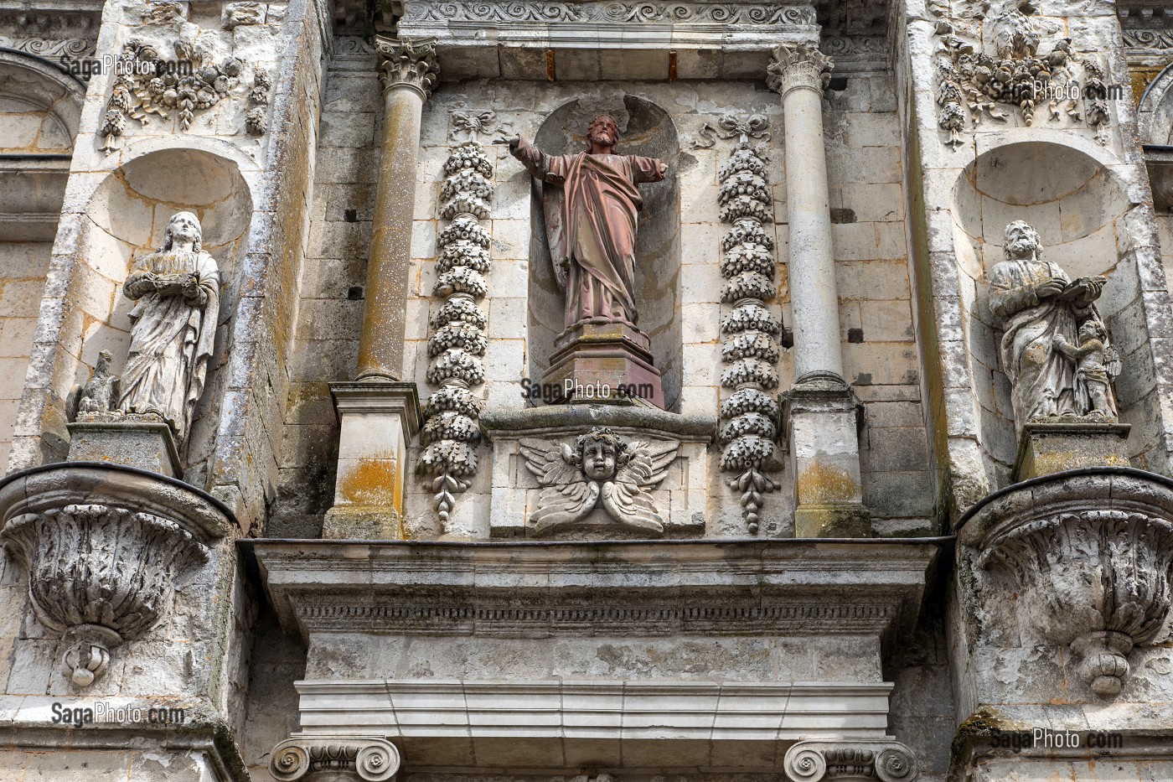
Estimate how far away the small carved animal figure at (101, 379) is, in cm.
1085.2
